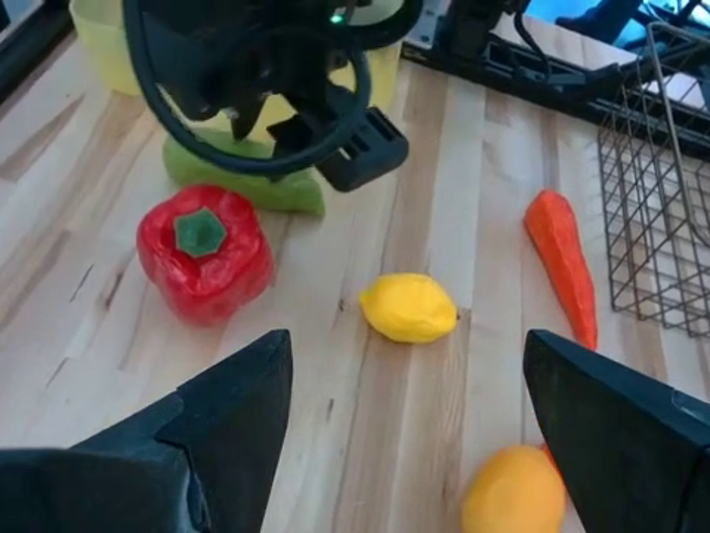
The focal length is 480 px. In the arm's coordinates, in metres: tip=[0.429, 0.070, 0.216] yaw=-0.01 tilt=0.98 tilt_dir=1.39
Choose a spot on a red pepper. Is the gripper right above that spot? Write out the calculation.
Red pepper: at (204, 253)
Where the gripper would land: (295, 507)
Error right in the picture: about -0.071 m
Error up in the picture: about 0.116 m
Picture right, in the arm's axes = (cos(yaw), sin(yaw)) = (cos(-0.01), sin(-0.01)) = (1.000, -0.010)
Picture up, in the arm's axes = (-sin(yaw), cos(yaw)) = (0.010, 1.000)
Move = error right * picture right + error up * picture up = -0.071 * (1.000, -0.010) + 0.116 * (0.010, 1.000) = (-0.070, 0.117) m
Target = tip + move = (0.429, 0.070) + (-0.070, 0.117) = (0.359, 0.187) m
Distance to move = sqrt((-0.070)^2 + 0.117^2) = 0.136 m
Lined up (within 0.02 m)? 0.136 >= 0.02, so no
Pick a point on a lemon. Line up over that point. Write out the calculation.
Lemon: at (408, 308)
Where the gripper would land: (295, 507)
Error right in the picture: about 0.061 m
Error up in the picture: about 0.118 m
Picture right, in the arm's axes = (cos(yaw), sin(yaw)) = (cos(-0.01), sin(-0.01)) = (1.000, -0.010)
Picture up, in the arm's axes = (-sin(yaw), cos(yaw)) = (0.010, 1.000)
Move = error right * picture right + error up * picture up = 0.061 * (1.000, -0.010) + 0.118 * (0.010, 1.000) = (0.062, 0.117) m
Target = tip + move = (0.429, 0.070) + (0.062, 0.117) = (0.491, 0.187) m
Distance to move = sqrt(0.062^2 + 0.117^2) = 0.132 m
Lined up before moving (within 0.02 m)? 0.132 >= 0.02, so no
